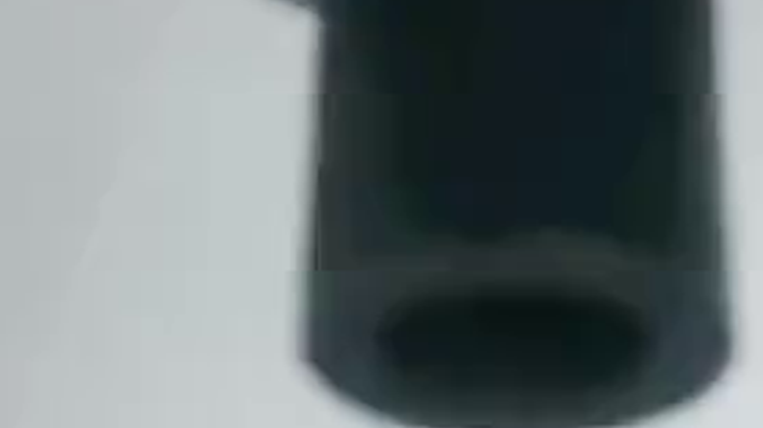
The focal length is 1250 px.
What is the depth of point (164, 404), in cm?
31.9
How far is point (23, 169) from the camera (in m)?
0.331
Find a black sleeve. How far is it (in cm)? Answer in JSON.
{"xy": [518, 73], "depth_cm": 10.1}
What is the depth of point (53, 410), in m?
0.315
